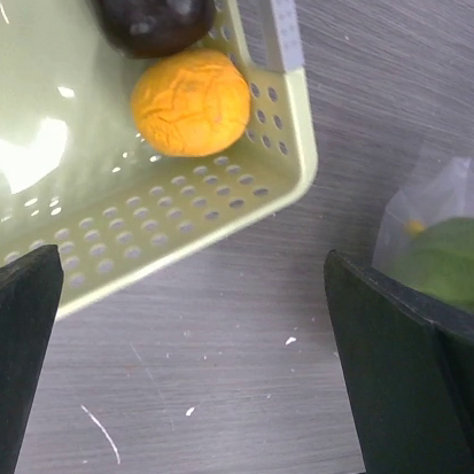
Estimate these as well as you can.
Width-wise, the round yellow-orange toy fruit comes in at 0.06m.
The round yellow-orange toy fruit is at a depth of 0.22m.
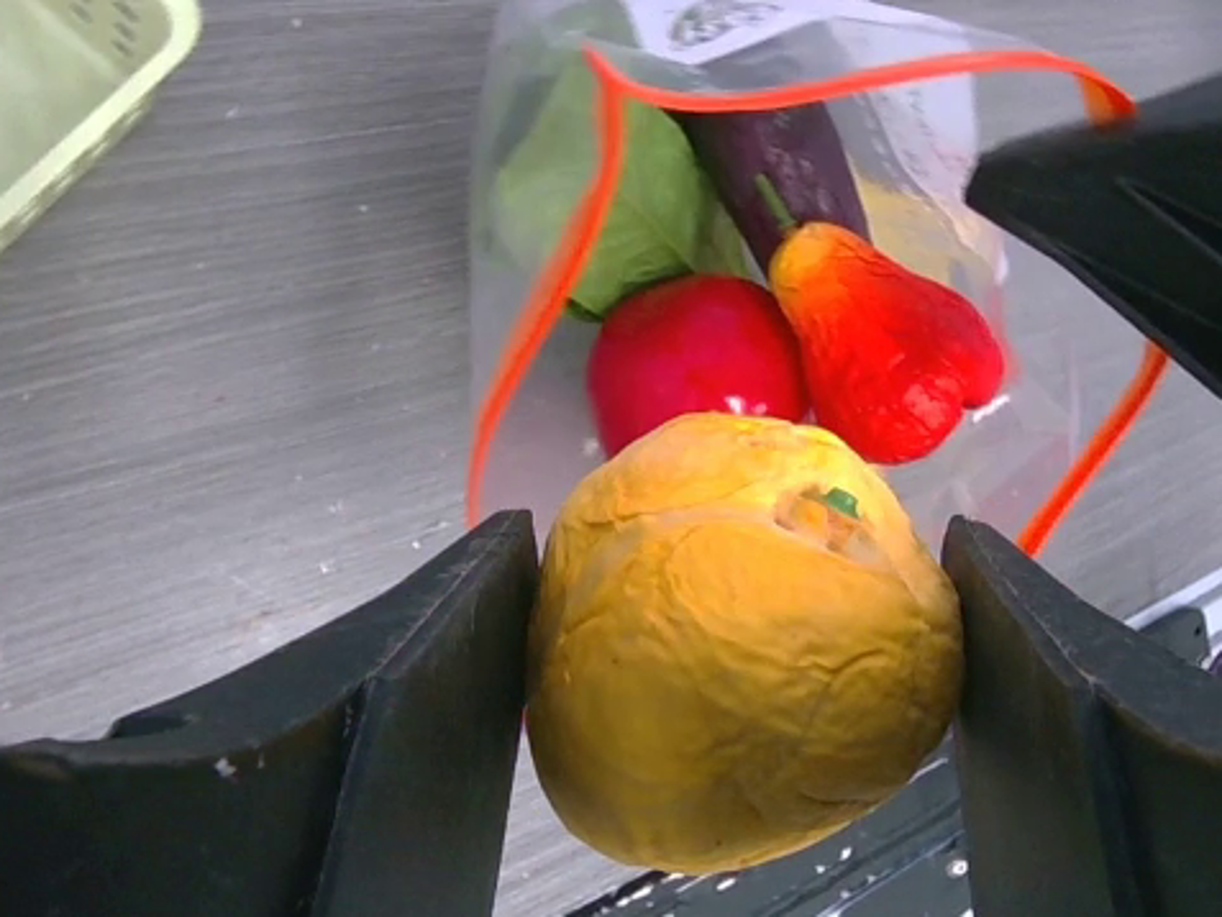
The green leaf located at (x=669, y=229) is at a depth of 0.33m.
